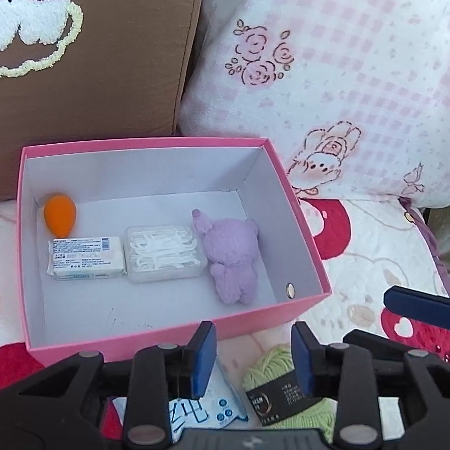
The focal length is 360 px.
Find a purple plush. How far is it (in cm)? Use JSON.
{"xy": [232, 260], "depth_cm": 41.3}
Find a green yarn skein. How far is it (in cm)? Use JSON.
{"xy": [288, 395], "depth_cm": 33.2}
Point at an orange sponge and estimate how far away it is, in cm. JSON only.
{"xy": [59, 215], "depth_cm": 36.6}
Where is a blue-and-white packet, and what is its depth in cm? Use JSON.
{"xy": [206, 410], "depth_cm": 34.2}
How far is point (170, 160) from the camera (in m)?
0.41
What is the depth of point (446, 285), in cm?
57.8
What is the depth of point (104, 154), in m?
0.35
